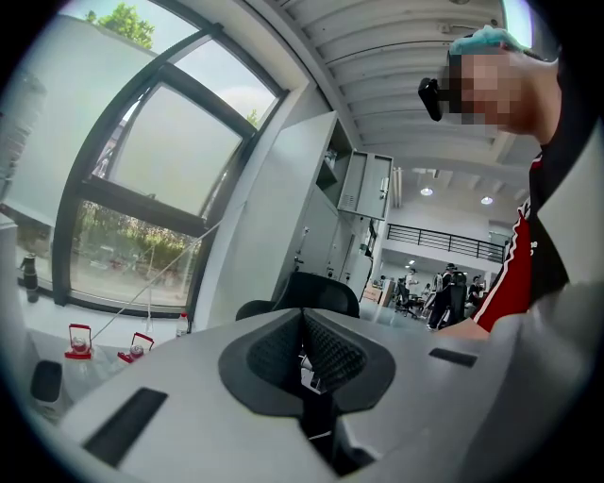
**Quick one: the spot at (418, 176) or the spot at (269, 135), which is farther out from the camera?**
The spot at (418, 176)

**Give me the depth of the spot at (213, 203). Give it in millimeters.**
879 mm

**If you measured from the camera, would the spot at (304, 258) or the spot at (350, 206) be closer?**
The spot at (304, 258)

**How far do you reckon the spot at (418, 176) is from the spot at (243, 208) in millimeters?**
6764 mm

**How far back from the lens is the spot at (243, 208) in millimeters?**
764 mm

